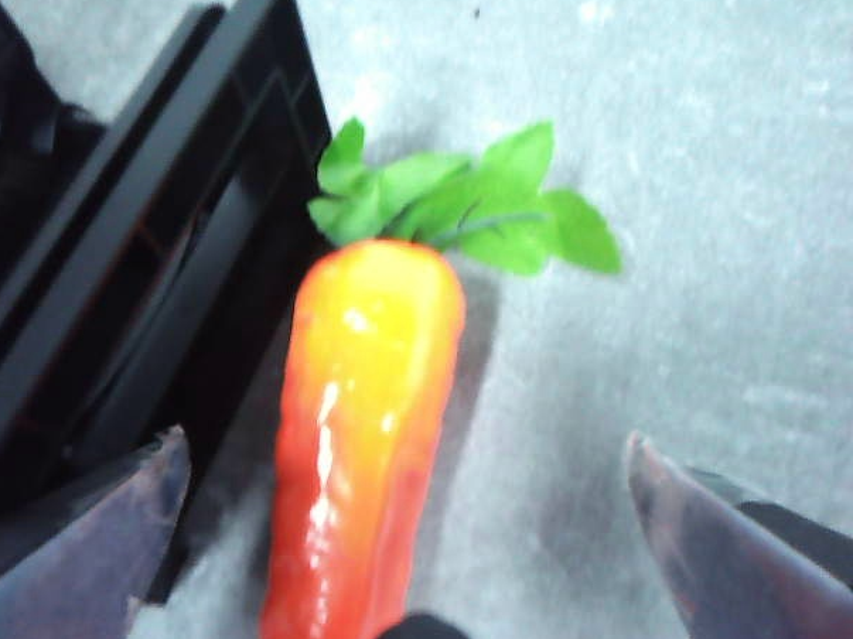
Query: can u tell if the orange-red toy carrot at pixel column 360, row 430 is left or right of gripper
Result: The answer is left.
